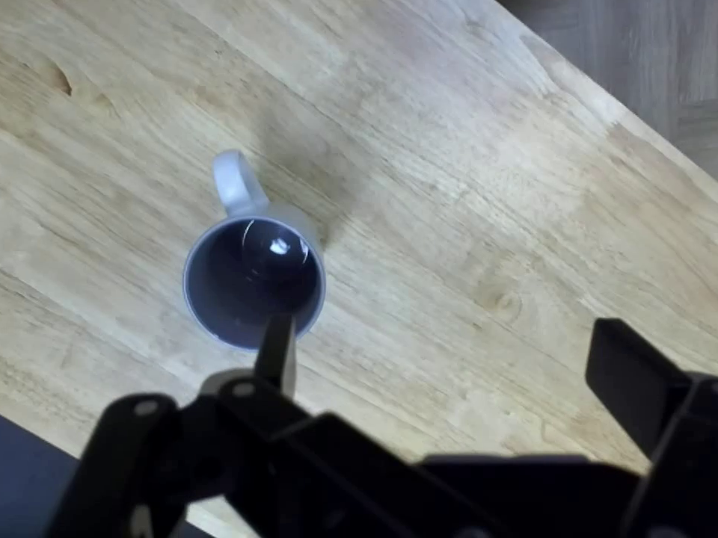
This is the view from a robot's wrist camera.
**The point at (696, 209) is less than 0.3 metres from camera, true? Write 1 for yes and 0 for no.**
0

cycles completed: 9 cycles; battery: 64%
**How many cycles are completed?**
9 cycles

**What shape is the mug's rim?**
The mug's rim is round.

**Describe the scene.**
A mug with a pale handle and a dark, glossy interior sits on a light wooden table, seen from above. Black gripper fingers reach in from the bottom of the view, one of them close to the mug's rim. A greyish wood-look floor shows past the table edge in the top right corner.

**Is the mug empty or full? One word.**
Empty

